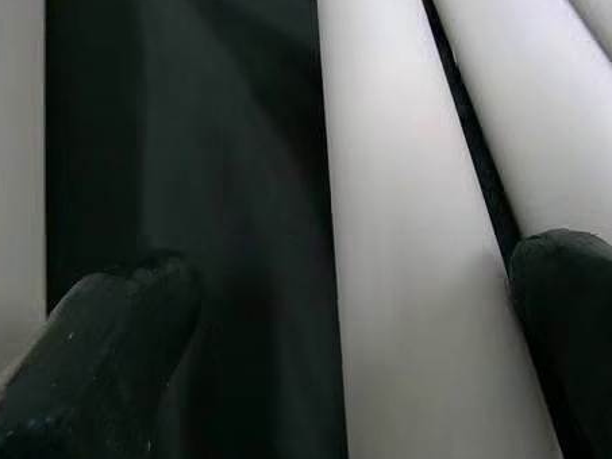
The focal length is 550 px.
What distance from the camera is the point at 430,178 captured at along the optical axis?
0.114 metres

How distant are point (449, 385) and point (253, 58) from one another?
123 mm

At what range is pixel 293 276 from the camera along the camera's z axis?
0.440 feet

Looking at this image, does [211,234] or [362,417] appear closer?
[362,417]

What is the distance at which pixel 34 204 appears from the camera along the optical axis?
138mm

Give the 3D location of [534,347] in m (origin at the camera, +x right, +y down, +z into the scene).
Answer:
(0.041, 0.021, 0.098)

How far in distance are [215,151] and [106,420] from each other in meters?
0.102

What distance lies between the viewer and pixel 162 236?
14.2 cm

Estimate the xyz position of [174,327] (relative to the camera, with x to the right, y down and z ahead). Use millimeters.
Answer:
(-20, 15, 86)

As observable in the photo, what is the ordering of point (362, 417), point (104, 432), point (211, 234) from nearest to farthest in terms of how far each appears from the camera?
1. point (104, 432)
2. point (362, 417)
3. point (211, 234)

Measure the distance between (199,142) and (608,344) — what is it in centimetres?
11.8

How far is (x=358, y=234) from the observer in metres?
0.113

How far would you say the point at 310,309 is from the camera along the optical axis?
12.9cm

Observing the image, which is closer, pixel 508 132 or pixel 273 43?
pixel 508 132

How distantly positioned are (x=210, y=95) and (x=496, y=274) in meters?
0.104

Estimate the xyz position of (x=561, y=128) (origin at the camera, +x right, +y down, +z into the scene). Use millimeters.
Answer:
(55, -22, 116)

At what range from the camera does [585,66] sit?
0.122 metres

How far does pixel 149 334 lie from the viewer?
0.075m

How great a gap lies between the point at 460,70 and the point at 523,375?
3.39 inches

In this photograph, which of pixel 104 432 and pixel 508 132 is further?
pixel 508 132

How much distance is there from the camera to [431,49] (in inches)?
5.55

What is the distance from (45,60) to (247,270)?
10.6cm

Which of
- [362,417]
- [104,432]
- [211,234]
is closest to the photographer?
[104,432]
